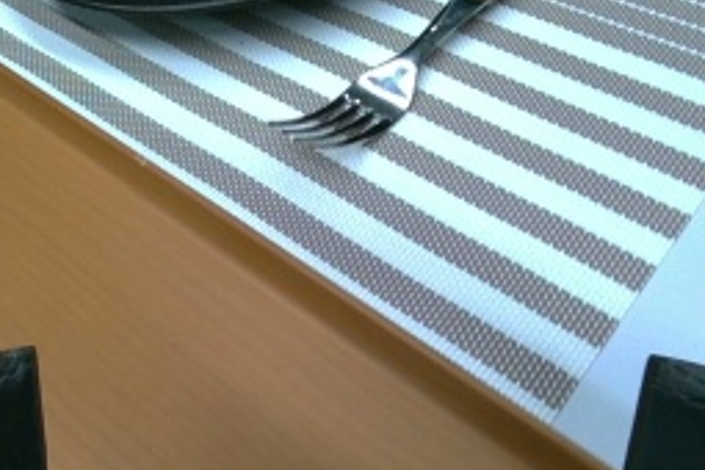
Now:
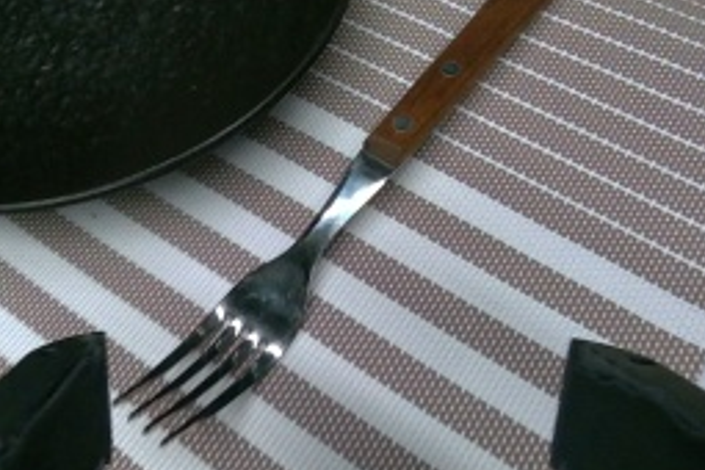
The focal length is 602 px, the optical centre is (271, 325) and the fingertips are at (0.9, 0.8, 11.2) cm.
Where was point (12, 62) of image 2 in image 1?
out of view
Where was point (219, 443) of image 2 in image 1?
[341, 178]
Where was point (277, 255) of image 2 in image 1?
[385, 58]
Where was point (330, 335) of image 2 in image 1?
[431, 115]
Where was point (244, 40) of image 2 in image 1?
out of view
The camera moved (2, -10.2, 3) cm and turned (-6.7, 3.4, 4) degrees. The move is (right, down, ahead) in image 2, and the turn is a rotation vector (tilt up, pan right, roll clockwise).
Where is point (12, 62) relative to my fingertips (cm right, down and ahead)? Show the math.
Same point in image 1: out of view, so can't triangulate
Depth ≈ 20.6 cm
Right of the camera = (x - centre x) · depth / focal length = (12 - 271) · 20.6 / 602 = -8.9 cm
Down from the camera = (y - centre y) · depth / focal length = (62 - 325) · 20.6 / 602 = -9.0 cm
Offset = (right, down, depth) - fingertips = (-8.9, -9.0, 20.6) - (0.9, 0.8, 11.2) = (-9.8, -9.8, 9.4) cm
Would closing now pinch that exact spot? no
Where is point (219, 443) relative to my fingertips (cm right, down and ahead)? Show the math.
Same point in image 1: (341, 178)
Lens distortion: small
Without the rotation = (341, 178) rotated by (6.7, -3.4, -4) degrees = (294, 98)
Disparity in y = 98 - 443 = -345 px
Pixels from centre = 98 - 325 = -227 px
Depth = (focal length · move down - pixels from centre · move ahead) / disparity = (602 · (-10.2) - (-227) · 3) / (-345) = (-6140.4 - (-681)) / (-345) = -5459.4 / (-345) = 15.8 cm
Right of the camera = (x - centre x) · depth / focal length = (219 - 271) · 15.8 / 602 = -1.4 cm
Down from the camera = (y - centre y) · depth / focal length = (443 - 325) · 15.8 / 602 = 3.1 cm
Offset = (right, down, depth) - fingertips = (-1.4, 3.1, 15.8) - (0.9, 0.8, 11.2) = (-2.3, 2.3, 4.6) cm
Would closing now pinch that exact spot? no
